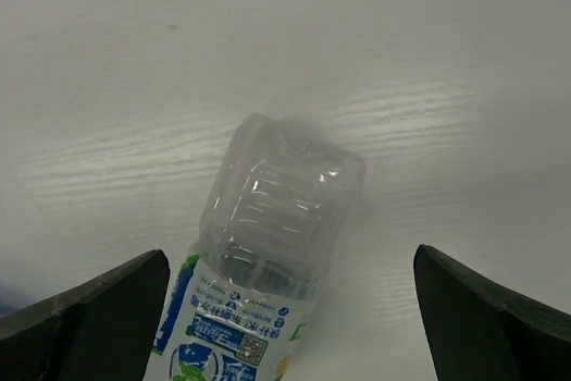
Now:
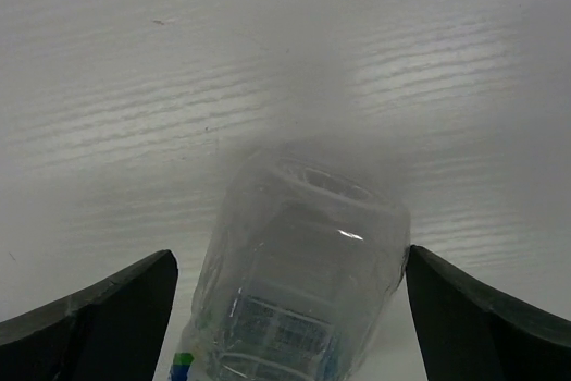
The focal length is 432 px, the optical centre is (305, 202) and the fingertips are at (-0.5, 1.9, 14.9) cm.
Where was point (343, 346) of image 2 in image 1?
[313, 251]
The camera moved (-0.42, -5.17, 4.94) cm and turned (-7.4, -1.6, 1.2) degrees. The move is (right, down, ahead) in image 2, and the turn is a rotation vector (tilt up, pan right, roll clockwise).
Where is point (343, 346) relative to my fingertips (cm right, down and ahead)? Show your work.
Match in image 1: (313, 251)
Lens distortion: small
With the camera's turn undone = (313, 251) rotated by (7.4, 1.6, -1.2) degrees = (325, 195)
Disparity in y = 195 − 346 = -151 px
Pixels from centre = 195 − 202 = -7 px
Depth = (focal length × move down − pixels from centre × move ahead) ÷ disparity = (432 × (-5.17) − (-7) × 4.94) ÷ (-151) = (-2233.44 − (-34.58)) ÷ (-151) = -2198.86 ÷ (-151) = 14.6 cm
Right of the camera = (x − centre x) × depth ÷ focal length = (343 − 305) × 14.6 ÷ 432 = 1.3 cm
Down from the camera = (y − centre y) × depth ÷ focal length = (346 − 202) × 14.6 ÷ 432 = 4.9 cm
From the fingertips = (right, down, depth) − fingertips = (1.3, 4.9, 14.6) − (-0.5, 1.9, 14.9) = (1.8, 3.0, -0.3) cm
Between the fingers? maybe
